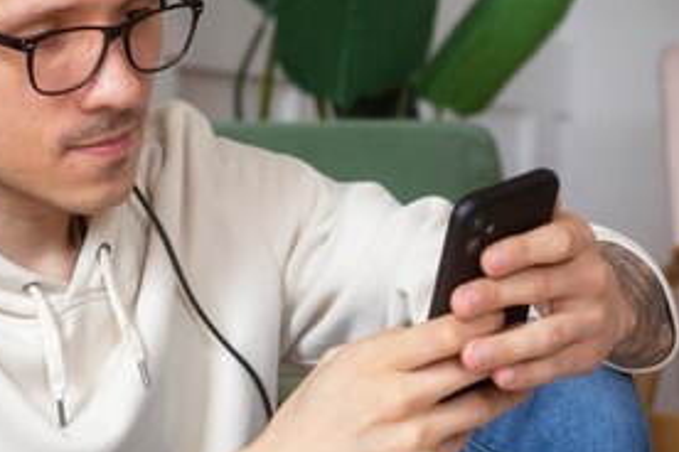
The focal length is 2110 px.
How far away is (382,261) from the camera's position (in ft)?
4.53

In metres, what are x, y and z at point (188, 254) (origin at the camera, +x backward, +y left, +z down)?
(-1.31, 0.09, 0.02)

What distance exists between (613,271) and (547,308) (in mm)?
152

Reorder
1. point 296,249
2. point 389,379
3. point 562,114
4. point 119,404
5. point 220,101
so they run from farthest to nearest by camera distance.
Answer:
point 562,114
point 220,101
point 296,249
point 119,404
point 389,379

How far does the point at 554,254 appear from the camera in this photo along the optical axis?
1114 mm

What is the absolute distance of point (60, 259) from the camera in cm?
124

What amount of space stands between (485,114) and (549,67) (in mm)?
303

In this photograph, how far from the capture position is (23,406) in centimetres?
113

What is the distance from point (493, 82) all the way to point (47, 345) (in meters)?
1.83

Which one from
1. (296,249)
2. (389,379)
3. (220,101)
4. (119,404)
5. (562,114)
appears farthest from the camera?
(562,114)

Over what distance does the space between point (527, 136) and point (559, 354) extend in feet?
10.1

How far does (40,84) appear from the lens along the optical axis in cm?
111

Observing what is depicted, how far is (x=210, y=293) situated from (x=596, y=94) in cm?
315

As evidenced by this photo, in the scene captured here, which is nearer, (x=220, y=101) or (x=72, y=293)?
(x=72, y=293)

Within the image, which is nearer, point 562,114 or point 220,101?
point 220,101

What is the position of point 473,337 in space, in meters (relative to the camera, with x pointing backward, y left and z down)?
(-1.02, -0.06, 0.05)

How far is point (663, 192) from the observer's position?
427 cm

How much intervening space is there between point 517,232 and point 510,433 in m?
0.22

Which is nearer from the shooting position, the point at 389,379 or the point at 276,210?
the point at 389,379

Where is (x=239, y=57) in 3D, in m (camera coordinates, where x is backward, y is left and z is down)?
(-3.34, 0.16, -0.27)

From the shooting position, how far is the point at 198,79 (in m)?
3.28

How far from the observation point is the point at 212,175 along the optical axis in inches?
53.6

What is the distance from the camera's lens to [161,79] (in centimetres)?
307
